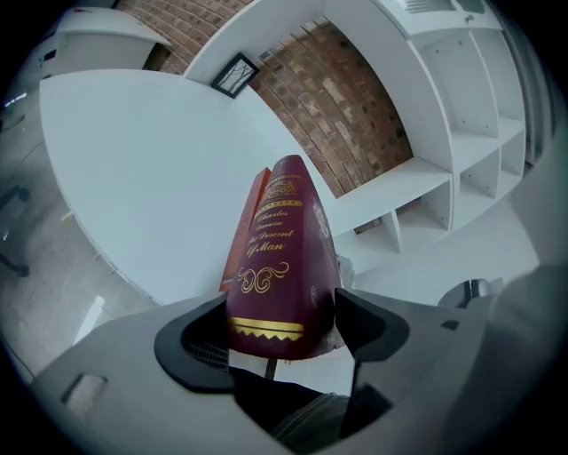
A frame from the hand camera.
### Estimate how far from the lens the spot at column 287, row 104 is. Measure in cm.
46.4 centimetres.

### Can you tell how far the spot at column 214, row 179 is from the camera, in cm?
20.3 centimetres.

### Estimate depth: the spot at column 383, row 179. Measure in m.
0.484 metres.

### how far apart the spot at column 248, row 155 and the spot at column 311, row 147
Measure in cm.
39.0 centimetres.

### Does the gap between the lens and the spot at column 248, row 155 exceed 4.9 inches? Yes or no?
Yes.

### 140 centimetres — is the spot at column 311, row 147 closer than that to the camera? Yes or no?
Yes.

